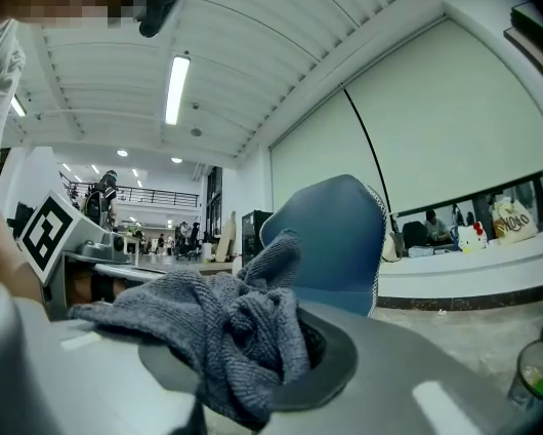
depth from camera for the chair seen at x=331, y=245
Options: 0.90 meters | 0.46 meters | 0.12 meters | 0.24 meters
0.46 meters
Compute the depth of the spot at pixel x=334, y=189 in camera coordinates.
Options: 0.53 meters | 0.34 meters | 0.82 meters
0.53 meters
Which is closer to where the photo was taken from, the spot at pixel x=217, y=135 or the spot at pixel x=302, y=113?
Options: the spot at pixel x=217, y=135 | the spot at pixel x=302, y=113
the spot at pixel x=302, y=113
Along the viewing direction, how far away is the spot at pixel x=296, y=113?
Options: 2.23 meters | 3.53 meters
2.23 meters
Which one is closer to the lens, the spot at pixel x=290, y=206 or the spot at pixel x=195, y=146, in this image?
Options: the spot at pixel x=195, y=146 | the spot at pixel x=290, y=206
the spot at pixel x=290, y=206
